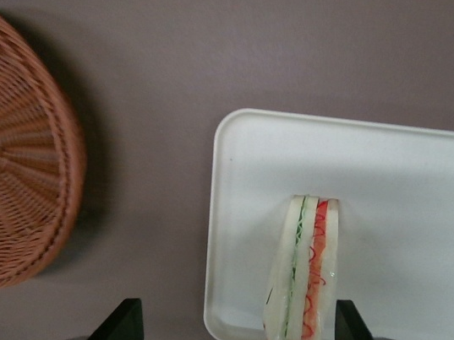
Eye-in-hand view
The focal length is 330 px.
In the wrist camera view, aligning the jaws with the cream tray at (433, 194) takes a move of 17.8 cm to the right and 2.9 cm up.
In this image, the basket at (28, 212) sits on the gripper's left.
Looking through the camera, the basket at (28, 212) is about 35.7 cm away.
The separation between the fingertips and the sandwich at (304, 270) measures 13.9 cm.
The approach-axis offset between the TCP and the cream tray at (433, 194) is 16.4 cm.
